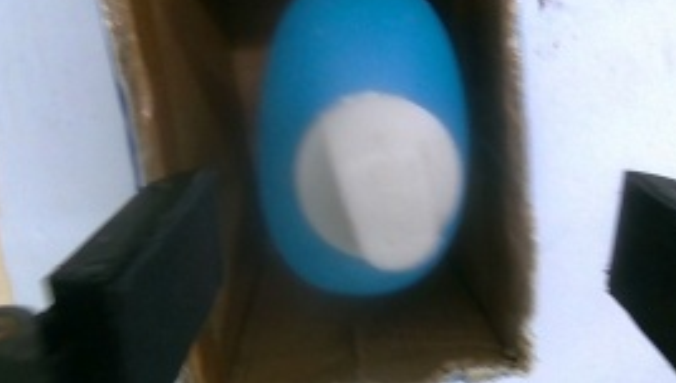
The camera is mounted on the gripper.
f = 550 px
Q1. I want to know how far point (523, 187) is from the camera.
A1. 13.7 centimetres

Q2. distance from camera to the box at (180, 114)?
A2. 16.4 centimetres

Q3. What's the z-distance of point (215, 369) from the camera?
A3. 15.8 centimetres

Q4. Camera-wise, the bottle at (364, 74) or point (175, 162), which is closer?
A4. the bottle at (364, 74)

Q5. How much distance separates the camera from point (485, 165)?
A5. 15.5 centimetres

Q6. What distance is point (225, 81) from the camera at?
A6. 25.7 centimetres

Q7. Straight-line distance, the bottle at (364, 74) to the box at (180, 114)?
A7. 7.0 centimetres

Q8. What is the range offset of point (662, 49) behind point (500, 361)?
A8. 14.2 centimetres

